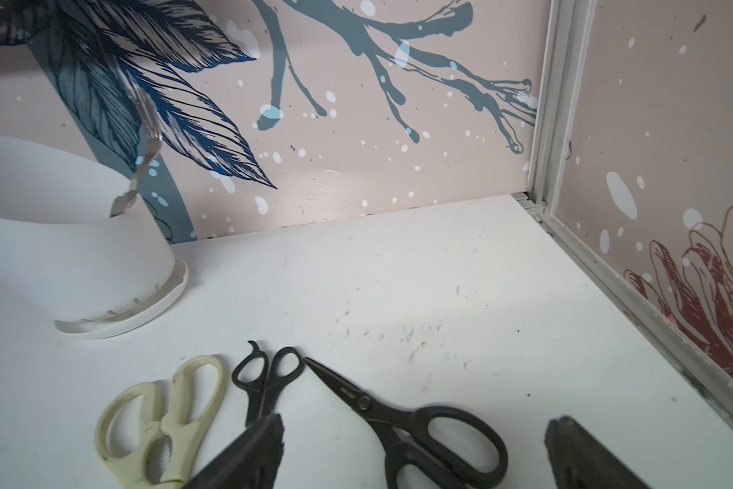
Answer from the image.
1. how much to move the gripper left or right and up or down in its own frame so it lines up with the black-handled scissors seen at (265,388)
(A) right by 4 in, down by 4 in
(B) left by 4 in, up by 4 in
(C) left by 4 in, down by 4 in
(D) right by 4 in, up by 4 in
(C) left by 4 in, down by 4 in
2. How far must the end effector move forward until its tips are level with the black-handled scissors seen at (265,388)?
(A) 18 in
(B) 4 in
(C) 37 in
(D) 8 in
(B) 4 in
